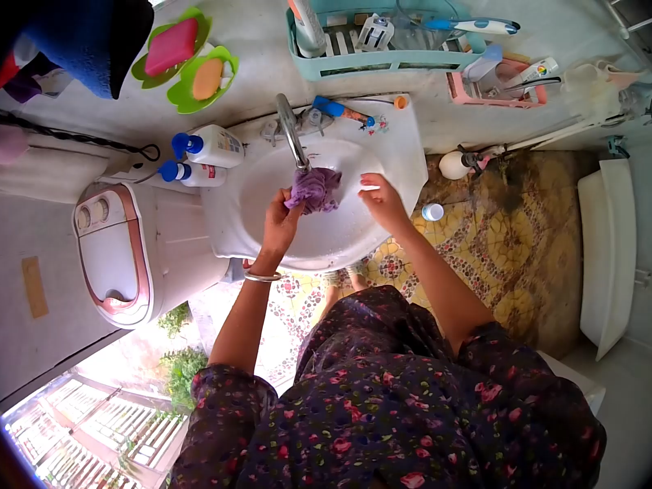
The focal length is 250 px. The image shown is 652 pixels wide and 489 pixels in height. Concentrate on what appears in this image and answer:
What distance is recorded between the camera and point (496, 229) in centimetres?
136.8

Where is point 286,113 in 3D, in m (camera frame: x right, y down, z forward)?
(-0.064, -0.201, 0.345)

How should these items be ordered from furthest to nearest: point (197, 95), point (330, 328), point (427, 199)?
point (427, 199) → point (330, 328) → point (197, 95)

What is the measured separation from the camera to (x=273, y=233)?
42.1 cm

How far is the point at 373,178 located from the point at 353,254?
0.224 meters

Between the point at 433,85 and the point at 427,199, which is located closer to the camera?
the point at 433,85

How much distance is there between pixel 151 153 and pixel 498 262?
186.6 cm

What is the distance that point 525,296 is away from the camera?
1381 millimetres

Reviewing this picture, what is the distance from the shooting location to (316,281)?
1.430 meters

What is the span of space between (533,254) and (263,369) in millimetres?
2075

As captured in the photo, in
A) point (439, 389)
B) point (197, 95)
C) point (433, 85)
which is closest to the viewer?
point (439, 389)

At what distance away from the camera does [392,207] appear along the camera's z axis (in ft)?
1.415

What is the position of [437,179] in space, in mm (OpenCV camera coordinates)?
(659, -390, 1355)

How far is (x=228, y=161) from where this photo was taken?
52.5 centimetres

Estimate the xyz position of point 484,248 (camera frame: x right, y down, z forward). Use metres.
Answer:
(1.012, 0.028, 1.373)

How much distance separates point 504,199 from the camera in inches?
52.84

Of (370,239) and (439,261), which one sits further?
(370,239)

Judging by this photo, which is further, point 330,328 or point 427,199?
point 427,199

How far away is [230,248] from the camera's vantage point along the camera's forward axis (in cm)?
64.4

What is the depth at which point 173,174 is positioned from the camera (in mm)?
406

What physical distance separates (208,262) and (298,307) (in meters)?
0.836

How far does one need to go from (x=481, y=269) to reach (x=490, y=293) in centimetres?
19.7

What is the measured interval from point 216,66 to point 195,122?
0.300 metres
